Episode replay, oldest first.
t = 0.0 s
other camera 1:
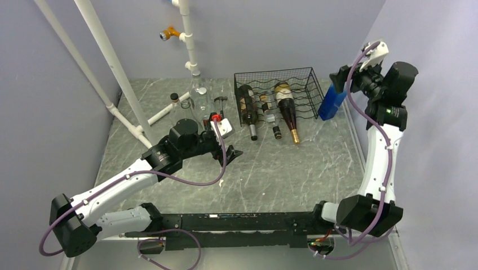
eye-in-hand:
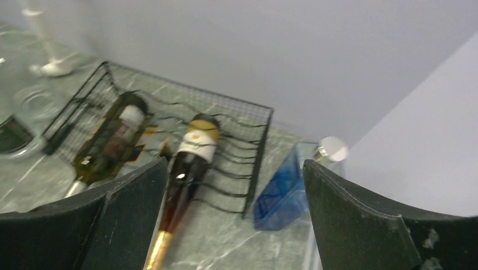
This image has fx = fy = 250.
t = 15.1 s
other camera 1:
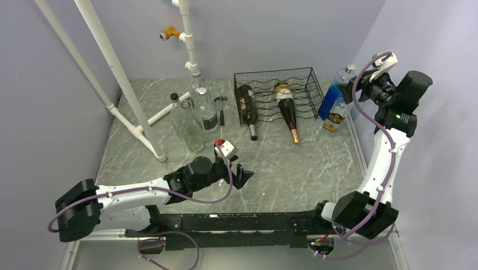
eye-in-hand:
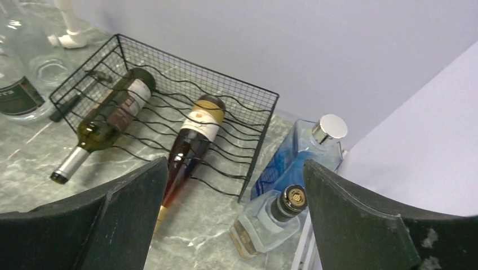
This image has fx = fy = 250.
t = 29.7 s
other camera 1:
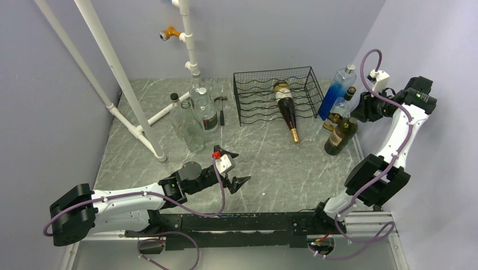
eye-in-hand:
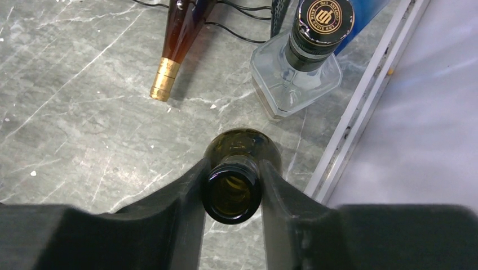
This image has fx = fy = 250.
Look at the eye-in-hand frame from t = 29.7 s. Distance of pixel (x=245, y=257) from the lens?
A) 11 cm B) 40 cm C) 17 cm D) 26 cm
B
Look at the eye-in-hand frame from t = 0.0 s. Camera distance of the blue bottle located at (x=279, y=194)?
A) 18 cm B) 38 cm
B
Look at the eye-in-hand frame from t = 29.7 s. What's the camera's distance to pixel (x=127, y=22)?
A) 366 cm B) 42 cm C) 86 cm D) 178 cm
B
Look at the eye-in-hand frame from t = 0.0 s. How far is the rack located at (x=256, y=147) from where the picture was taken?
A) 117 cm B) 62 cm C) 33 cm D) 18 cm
B
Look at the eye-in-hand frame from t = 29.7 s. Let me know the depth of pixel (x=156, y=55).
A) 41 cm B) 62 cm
A
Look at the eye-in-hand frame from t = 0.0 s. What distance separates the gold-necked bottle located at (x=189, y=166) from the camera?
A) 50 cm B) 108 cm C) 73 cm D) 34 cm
A
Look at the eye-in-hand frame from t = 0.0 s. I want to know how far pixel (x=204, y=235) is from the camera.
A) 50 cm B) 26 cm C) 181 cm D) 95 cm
A
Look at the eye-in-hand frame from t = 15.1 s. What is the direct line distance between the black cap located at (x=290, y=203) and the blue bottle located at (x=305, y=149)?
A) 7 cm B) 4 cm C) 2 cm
A
